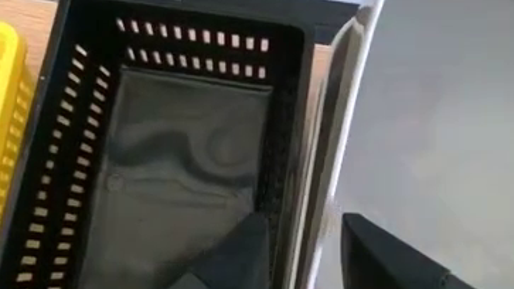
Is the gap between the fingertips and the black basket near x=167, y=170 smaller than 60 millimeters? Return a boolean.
false
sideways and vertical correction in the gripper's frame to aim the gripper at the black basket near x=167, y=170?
left: 59 millimeters, then down: 38 millimeters
